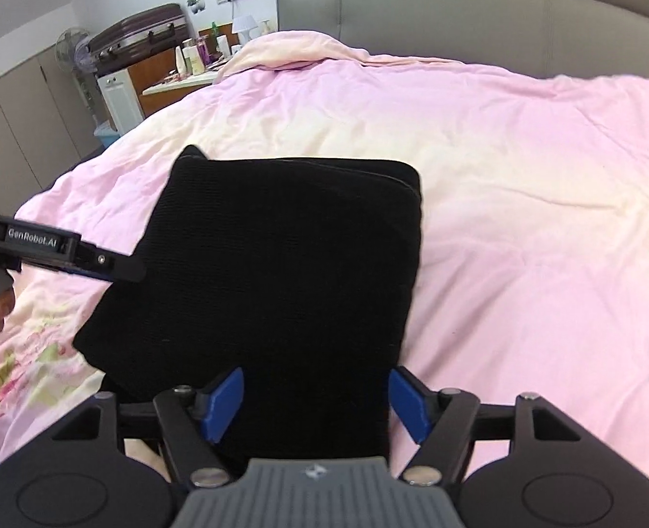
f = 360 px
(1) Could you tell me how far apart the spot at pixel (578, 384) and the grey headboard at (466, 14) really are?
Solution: The real-world distance between the spot at pixel (578, 384) and the grey headboard at (466, 14) is approximately 100.0 centimetres.
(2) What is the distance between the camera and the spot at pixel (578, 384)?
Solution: The distance from the camera to the spot at pixel (578, 384) is 21.2 centimetres.
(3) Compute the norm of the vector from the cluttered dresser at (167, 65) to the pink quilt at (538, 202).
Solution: The direct distance between the cluttered dresser at (167, 65) and the pink quilt at (538, 202) works out to 192.0 centimetres.
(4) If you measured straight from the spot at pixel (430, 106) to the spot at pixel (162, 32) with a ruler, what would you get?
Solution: A straight line from the spot at pixel (430, 106) to the spot at pixel (162, 32) would be 173.3 centimetres long.
